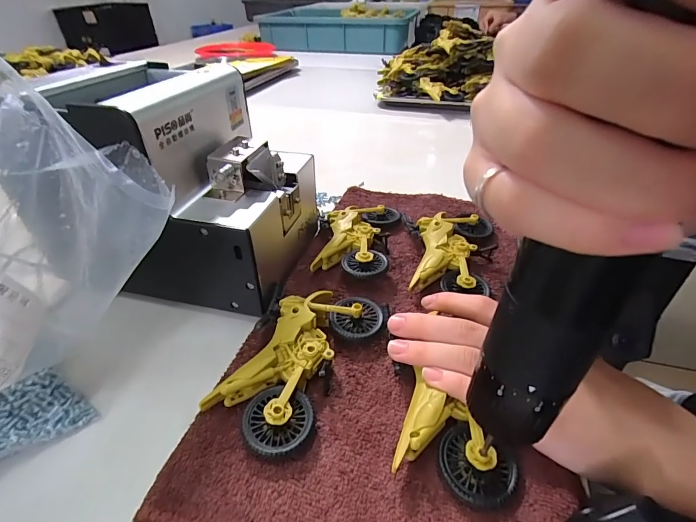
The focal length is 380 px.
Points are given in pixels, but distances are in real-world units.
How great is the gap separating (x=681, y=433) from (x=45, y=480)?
310 mm

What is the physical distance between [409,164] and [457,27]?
0.268 metres

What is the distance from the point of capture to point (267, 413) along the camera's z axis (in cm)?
19.5

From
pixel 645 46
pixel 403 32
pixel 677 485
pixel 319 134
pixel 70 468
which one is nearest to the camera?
pixel 645 46

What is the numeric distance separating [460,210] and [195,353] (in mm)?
284

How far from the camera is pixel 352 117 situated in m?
0.708

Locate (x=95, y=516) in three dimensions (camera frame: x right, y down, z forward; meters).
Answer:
(-0.120, 0.121, 0.178)

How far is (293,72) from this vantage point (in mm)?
937

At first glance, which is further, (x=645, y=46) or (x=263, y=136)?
(x=263, y=136)

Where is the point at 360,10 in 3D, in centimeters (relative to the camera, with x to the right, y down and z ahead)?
(4.3, -85.7, 128.2)

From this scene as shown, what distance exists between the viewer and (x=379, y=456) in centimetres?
19.3

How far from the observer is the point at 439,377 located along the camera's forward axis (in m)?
0.203

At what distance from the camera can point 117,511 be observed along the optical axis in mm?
180

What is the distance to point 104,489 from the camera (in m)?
0.187

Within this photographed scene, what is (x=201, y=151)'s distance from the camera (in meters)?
0.261

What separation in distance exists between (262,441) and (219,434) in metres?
0.027

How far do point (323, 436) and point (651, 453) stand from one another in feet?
0.512

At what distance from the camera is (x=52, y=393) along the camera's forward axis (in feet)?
0.681

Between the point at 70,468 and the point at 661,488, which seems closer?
the point at 661,488

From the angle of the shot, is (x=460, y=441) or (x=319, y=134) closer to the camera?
(x=460, y=441)

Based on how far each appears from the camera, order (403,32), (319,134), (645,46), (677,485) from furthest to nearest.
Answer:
1. (403,32)
2. (319,134)
3. (677,485)
4. (645,46)

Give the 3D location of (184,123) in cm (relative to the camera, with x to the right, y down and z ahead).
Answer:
(-10.3, -8.7, 23.7)

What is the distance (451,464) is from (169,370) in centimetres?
18.1
